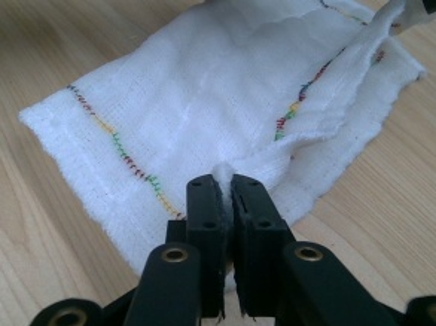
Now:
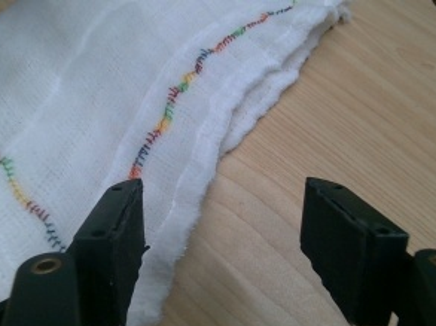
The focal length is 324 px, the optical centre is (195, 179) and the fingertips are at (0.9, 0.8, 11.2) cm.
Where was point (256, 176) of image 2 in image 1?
[345, 220]
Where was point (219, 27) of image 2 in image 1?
[312, 67]
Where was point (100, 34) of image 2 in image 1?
[221, 71]
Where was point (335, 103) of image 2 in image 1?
[414, 157]
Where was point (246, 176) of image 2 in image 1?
[335, 219]
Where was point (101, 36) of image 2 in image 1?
[223, 72]
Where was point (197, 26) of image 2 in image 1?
[295, 67]
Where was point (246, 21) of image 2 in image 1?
[331, 60]
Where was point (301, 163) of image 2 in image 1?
[384, 211]
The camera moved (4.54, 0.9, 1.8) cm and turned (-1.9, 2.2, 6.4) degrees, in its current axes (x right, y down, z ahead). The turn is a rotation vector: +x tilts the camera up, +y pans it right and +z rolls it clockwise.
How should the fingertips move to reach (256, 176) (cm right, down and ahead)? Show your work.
In image 1: (345, 220)
Lens distortion: small
Corrected for the turn = (345, 220) rotated by (1.9, -2.2, -6.4) degrees = (333, 193)
Disparity in x = 333 - 256 = 77 px
Pixels from centre = 333 - 195 = 138 px
Depth = (focal length * move right - pixels from centre * move ahead) / disparity = (324 * 4.54 - 138 * 1.8) / 77 = (1470.96 - 248.4) / 77 = 1222.56 / 77 = 15.9 cm
Right of the camera = (x - centre x) * depth / focal length = (256 - 195) * 15.9 / 324 = 3.0 cm
Down from the camera = (y - centre y) * depth / focal length = (176 - 179) * 15.9 / 324 = -0.1 cm
From the fingertips = (right, down, depth) - fingertips = (3.0, -0.1, 15.9) - (0.9, 0.8, 11.2) = (2.1, -0.9, 4.7) cm
If I closed now, would that point be between the fingertips? no
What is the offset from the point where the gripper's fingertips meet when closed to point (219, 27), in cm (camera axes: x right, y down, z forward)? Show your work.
In image 1: (312, 67)
Lens distortion: small
Corrected for the turn = (312, 67) rotated by (1.9, -2.2, -6.4) degrees = (286, 45)
Disparity in x = 286 - 219 = 67 px
Pixels from centre = 286 - 195 = 91 px
Depth = (focal length * move right - pixels from centre * move ahead) / disparity = (324 * 4.54 - 91 * 1.8) / 67 = (1470.96 - 163.8) / 67 = 1307.16 / 67 = 19.5 cm
Right of the camera = (x - centre x) * depth / focal length = (219 - 195) * 19.5 / 324 = 1.4 cm
Down from the camera = (y - centre y) * depth / focal length = (27 - 179) * 19.5 / 324 = -9.1 cm
From the fingertips = (right, down, depth) - fingertips = (1.4, -9.1, 19.5) - (0.9, 0.8, 11.2) = (0.5, -9.9, 8.3) cm
If I closed now, would that point be between the fingertips? no
